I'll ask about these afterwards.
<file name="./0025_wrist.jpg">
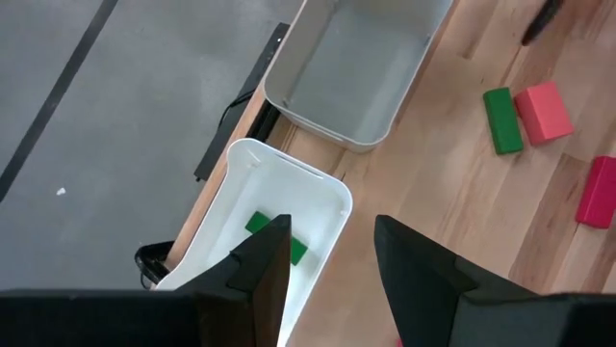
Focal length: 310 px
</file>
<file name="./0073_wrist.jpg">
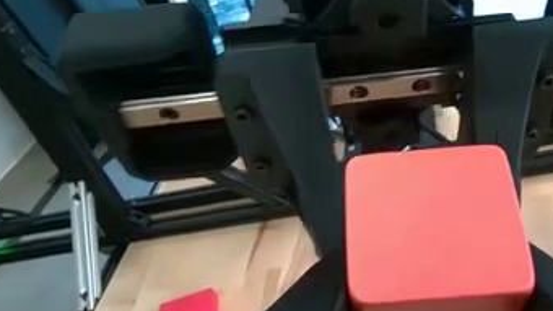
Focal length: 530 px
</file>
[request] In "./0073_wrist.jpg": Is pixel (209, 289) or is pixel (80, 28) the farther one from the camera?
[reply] Pixel (209, 289)
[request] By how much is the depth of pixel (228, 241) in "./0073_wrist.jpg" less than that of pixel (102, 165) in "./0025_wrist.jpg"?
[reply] 0.65m
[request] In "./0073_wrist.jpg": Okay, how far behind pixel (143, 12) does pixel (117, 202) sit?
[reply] Approximately 0.56m
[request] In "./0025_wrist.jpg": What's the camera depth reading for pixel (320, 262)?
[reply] Approximately 0.35m
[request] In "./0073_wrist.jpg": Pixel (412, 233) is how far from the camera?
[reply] Approximately 0.09m
